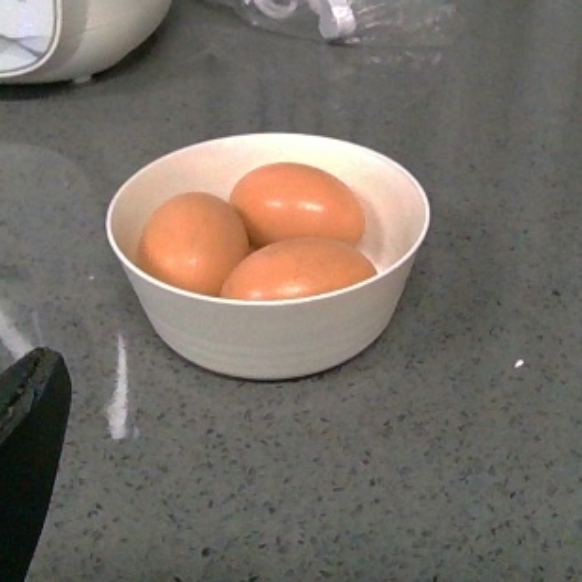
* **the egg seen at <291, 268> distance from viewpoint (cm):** 24.8
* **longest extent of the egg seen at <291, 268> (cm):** 4.9
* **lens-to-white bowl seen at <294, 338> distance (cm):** 24.0
